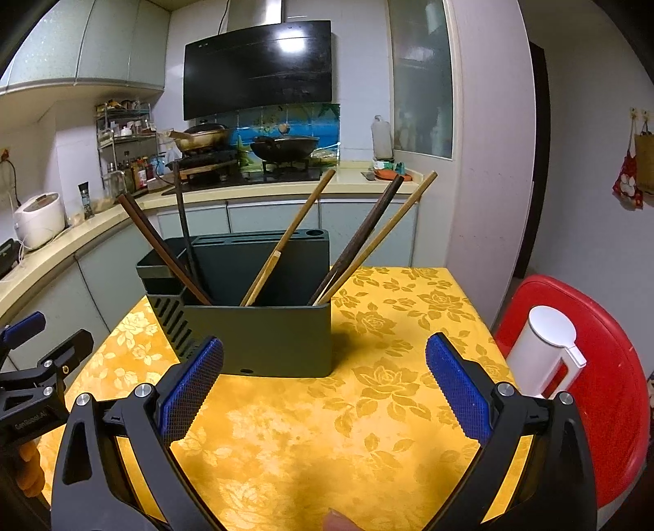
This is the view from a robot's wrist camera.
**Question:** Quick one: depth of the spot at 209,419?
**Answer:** approximately 22.7 centimeters

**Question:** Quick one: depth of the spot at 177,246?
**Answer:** approximately 27.9 centimeters

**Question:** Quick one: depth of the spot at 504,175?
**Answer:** approximately 57.7 centimeters

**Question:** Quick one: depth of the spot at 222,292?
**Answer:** approximately 27.6 centimeters

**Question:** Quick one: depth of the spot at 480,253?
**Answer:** approximately 70.2 centimeters

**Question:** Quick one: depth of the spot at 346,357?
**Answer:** approximately 32.0 centimeters

